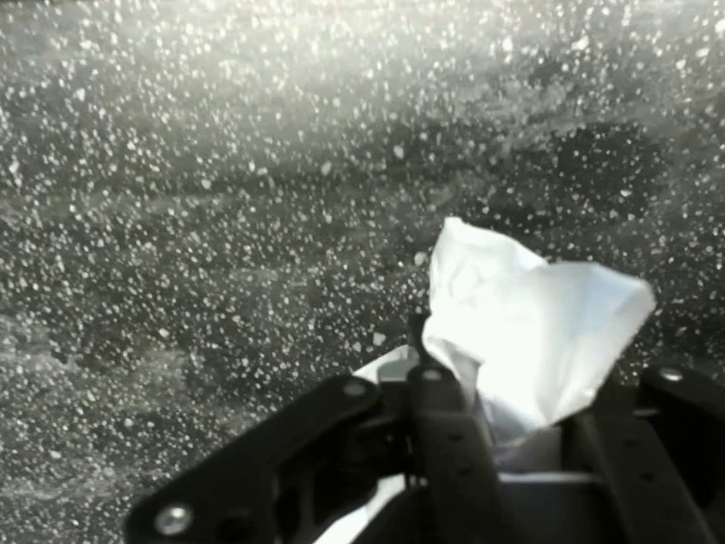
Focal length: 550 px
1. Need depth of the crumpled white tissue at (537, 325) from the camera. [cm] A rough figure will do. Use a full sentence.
The distance from the camera to the crumpled white tissue at (537, 325) is 13 cm.
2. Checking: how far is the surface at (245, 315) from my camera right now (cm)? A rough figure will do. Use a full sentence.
From the viewpoint of this photo, the surface at (245, 315) is 23 cm away.
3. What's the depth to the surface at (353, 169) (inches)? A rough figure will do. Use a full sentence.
Relative to the camera, the surface at (353, 169) sits at a depth of 8 in.
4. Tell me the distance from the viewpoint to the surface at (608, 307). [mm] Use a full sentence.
The distance from the camera to the surface at (608, 307) is 118 mm.
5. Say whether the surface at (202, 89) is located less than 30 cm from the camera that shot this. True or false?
true
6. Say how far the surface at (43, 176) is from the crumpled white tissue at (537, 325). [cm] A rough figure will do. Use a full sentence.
The Euclidean distance from the surface at (43, 176) to the crumpled white tissue at (537, 325) measures 20 cm.
